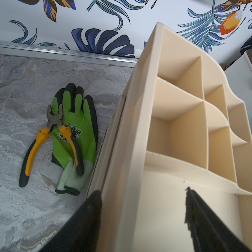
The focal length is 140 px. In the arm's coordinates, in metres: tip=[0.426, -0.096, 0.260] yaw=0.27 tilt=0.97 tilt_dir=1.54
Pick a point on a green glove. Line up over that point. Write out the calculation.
Green glove: pixel (75, 131)
Going straight down, the gripper lands at: (97, 192)
Error right in the picture ≈ -0.067 m
Error up in the picture ≈ 0.119 m
Picture right, in the arm's axes = (cos(yaw), sin(yaw)) = (cos(0.27), sin(0.27)) = (0.964, 0.267)
Picture up, in the arm's axes = (-sin(yaw), cos(yaw)) = (-0.267, 0.964)
Move = error right × picture right + error up × picture up = -0.067 × (0.964, 0.267) + 0.119 × (-0.267, 0.964) = (-0.096, 0.097) m
Target = tip + move = (0.426, -0.096) + (-0.096, 0.097) = (0.330, 0.001) m
Distance to move = √((-0.096)² + 0.097²) = 0.136 m
Lined up to begin with (within 0.02 m)? 0.136 ≥ 0.02, so no
